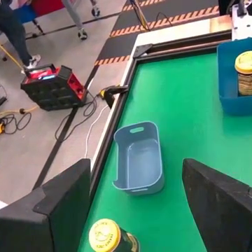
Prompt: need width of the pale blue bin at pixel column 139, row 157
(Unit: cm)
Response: 10cm, roughly.

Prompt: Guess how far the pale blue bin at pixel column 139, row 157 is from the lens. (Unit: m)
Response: Looks like 0.53m.

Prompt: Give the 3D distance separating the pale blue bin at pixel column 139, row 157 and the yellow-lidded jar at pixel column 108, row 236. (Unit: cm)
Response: Around 22cm.

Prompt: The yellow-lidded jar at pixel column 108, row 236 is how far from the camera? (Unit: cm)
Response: 34cm or so.

